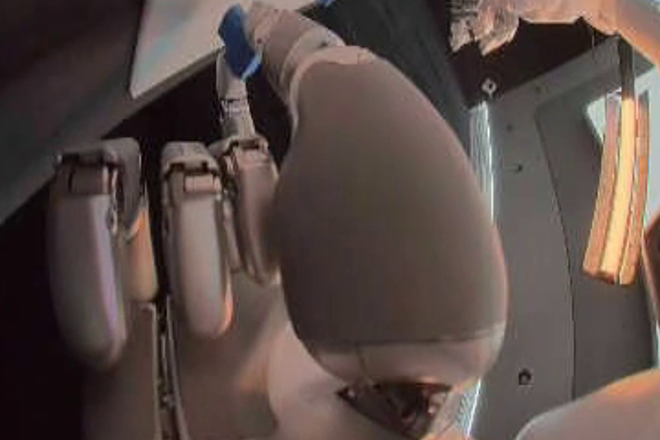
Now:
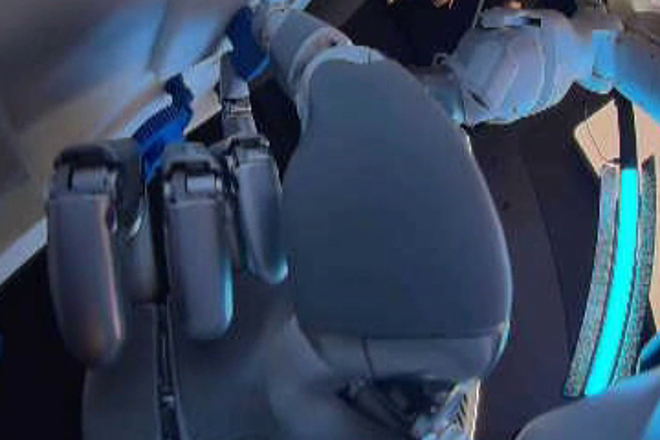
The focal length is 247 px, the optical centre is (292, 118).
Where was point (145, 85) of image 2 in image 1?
out of view
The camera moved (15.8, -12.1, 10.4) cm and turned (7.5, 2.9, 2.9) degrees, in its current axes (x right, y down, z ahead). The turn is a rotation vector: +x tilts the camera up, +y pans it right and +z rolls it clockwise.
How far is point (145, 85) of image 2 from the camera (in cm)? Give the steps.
In image 1: out of view, so can't triangulate
Depth ≈ 12.0 cm
